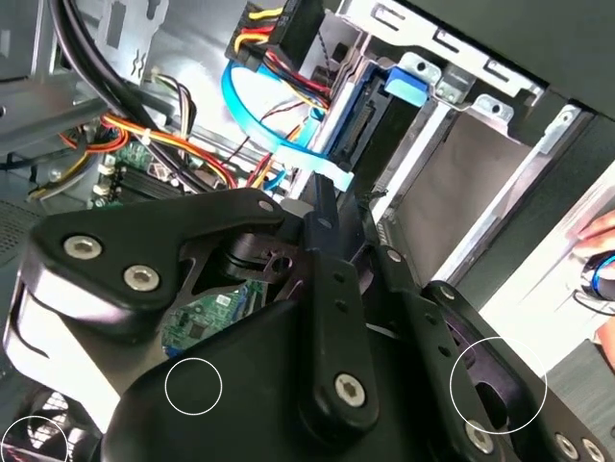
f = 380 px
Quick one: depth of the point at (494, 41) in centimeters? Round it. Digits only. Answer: 13
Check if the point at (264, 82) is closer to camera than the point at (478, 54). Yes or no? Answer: no
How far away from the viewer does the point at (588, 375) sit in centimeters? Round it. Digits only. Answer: 157
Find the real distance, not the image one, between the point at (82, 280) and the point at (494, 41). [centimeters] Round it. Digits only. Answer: 14
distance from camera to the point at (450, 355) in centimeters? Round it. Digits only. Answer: 8
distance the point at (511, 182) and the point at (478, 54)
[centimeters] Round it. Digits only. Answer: 5
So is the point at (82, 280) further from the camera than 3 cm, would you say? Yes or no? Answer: yes
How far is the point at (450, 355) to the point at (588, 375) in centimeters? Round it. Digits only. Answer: 197
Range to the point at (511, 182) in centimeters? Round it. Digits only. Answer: 16
